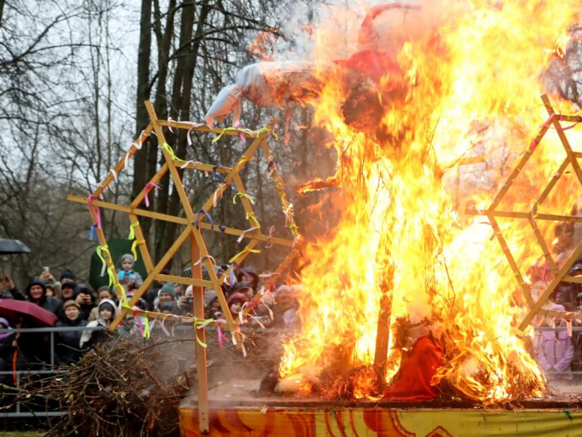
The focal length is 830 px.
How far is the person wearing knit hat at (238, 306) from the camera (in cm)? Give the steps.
Endpoints: (244, 294), (234, 317)
True size ≈ 29.2 cm
Size in the image = √((244 − 234)² + (317 − 294)²) = 25 px
Depth = focal length × true size / size in the image = 830 × 29.2 / 25 = 969.4 cm
